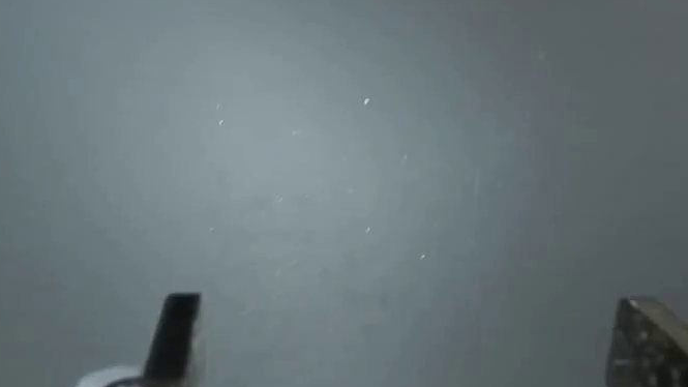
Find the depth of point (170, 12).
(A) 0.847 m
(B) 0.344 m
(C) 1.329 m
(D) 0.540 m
D
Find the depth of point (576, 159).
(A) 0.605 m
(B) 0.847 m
A
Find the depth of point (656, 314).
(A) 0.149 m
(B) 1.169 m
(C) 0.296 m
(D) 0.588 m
A
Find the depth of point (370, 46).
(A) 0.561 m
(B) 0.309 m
A
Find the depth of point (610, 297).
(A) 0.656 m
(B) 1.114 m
A
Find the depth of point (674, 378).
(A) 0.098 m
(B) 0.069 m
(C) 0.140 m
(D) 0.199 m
C
